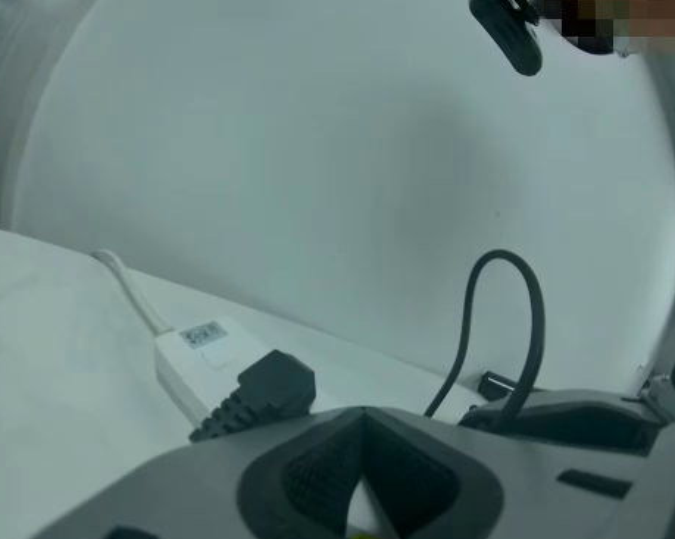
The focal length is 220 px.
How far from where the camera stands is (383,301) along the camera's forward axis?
0.808ft

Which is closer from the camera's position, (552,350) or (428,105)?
(428,105)

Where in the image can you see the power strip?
(190, 354)

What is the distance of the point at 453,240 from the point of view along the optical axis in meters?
0.237

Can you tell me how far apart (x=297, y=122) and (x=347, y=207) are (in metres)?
0.096

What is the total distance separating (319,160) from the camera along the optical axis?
8.15 inches

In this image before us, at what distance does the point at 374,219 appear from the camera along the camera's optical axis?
224 mm

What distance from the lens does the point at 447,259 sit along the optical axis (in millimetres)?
242

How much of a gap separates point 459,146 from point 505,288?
0.198 meters

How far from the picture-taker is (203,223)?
0.212 metres

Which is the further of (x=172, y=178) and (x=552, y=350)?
(x=552, y=350)

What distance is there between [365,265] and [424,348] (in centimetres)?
14.1

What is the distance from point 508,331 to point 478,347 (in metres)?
0.055

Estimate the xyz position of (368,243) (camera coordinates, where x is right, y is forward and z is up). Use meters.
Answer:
(0.032, 0.229, 0.028)

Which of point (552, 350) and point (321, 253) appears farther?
point (552, 350)

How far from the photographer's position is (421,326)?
10.14 inches

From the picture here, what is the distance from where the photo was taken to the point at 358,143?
8.11 inches

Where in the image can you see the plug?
(265, 385)

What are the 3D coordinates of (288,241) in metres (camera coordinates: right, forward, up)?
(-0.049, 0.223, 0.028)
